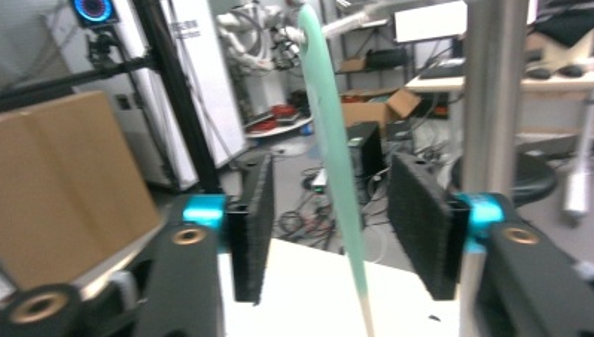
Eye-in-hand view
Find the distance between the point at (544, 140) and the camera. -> 1806 mm
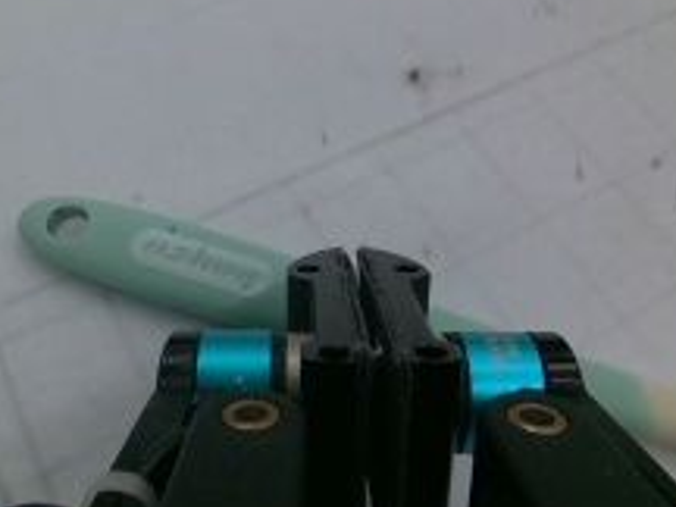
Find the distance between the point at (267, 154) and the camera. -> 136 mm
